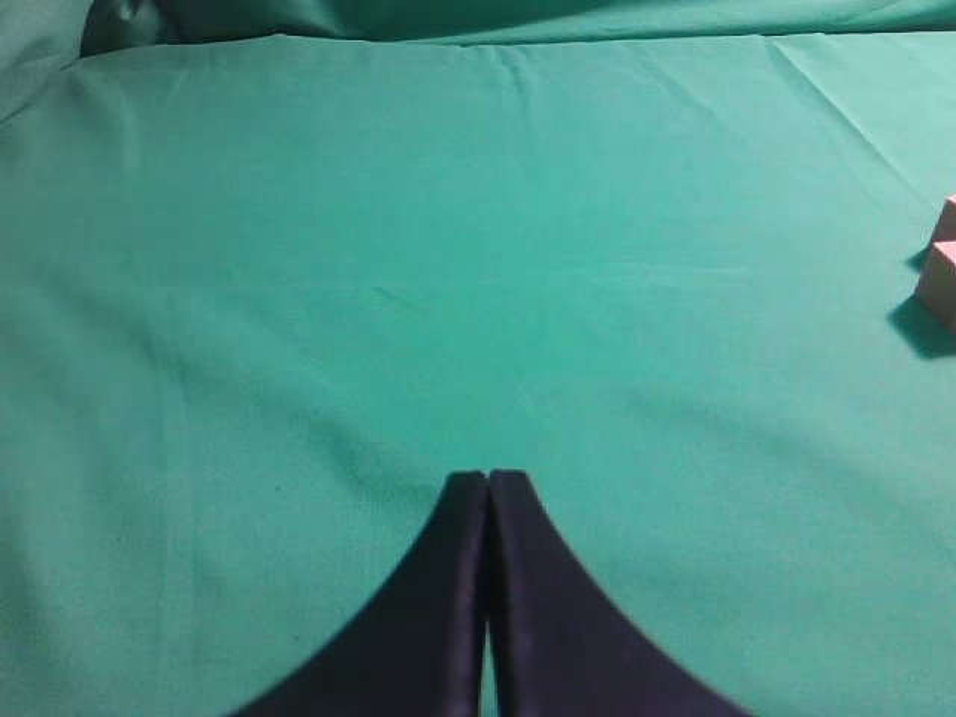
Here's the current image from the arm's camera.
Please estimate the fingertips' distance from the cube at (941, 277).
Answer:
The cube at (941, 277) lies roughly 0.314 meters from the fingertips.
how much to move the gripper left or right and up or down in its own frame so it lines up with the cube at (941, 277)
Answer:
To center the cube at (941, 277) on the tool axis, the gripper moves 0.211 meters to the right and 0.026 meters down.
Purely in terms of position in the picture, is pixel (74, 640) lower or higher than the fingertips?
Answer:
Pixel (74, 640) is lower in the picture.
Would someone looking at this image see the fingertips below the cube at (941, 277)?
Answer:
Yes.
